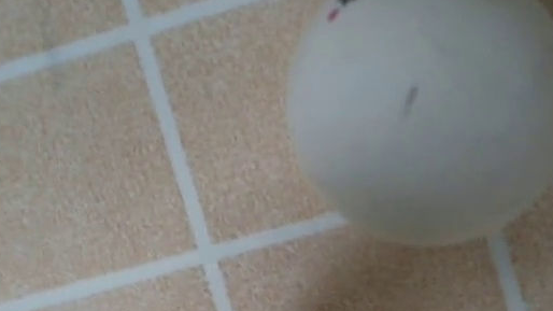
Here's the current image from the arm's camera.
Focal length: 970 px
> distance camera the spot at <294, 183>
About 0.161 meters
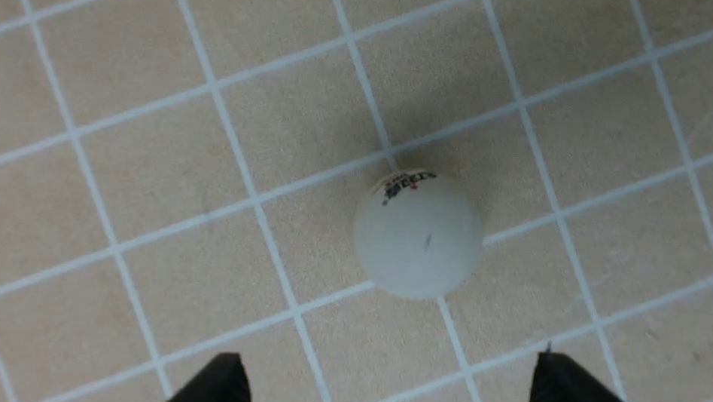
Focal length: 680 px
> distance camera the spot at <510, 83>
About 0.232 meters
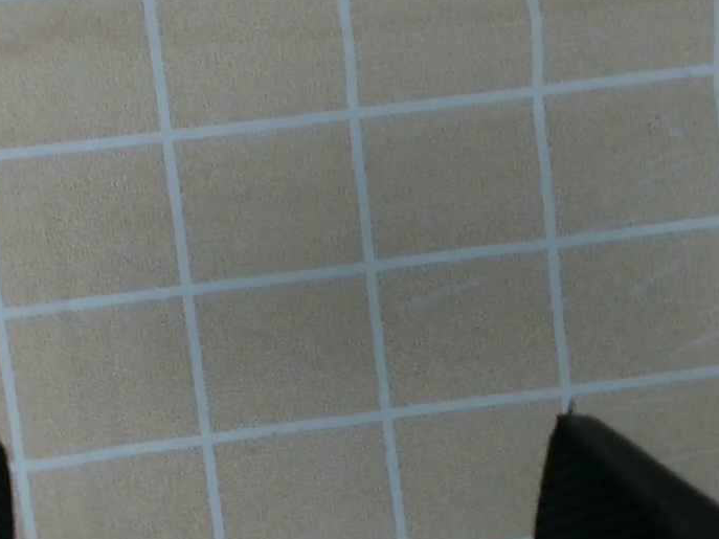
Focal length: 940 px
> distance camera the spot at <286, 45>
About 0.235 meters
